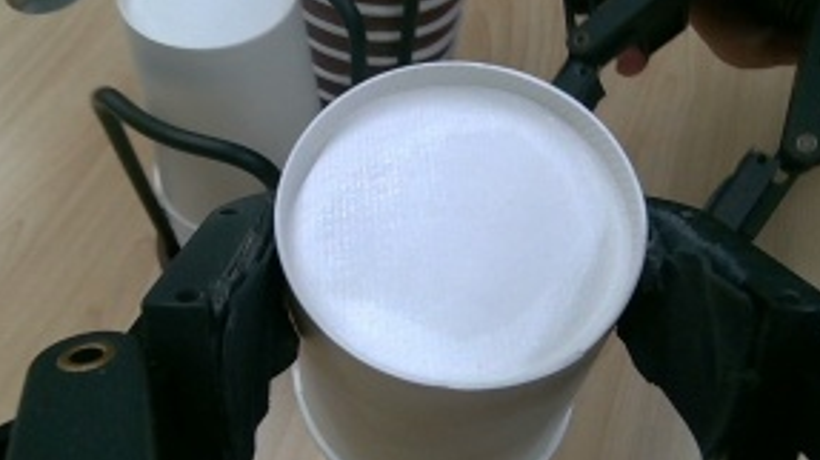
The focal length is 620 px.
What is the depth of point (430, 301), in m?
0.086
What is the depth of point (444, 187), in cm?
9.4
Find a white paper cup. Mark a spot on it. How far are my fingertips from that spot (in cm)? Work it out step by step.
Where the fingertips would meet: at (447, 266), depth ≈ 11.2 cm
White paper cup: at (461, 224), depth ≈ 9.1 cm
Forward = object depth − fingertip depth = 9.1 − 11.2 = -2.1 cm
Right of the fingertips ≈ 0.0 cm
Down from the fingertips ≈ -0.7 cm
Straight-line distance = √(forward² + right² + down²) = √((-2.1)² + 0.0² + (-0.7)²) = 2.2 cm
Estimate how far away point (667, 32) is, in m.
0.217
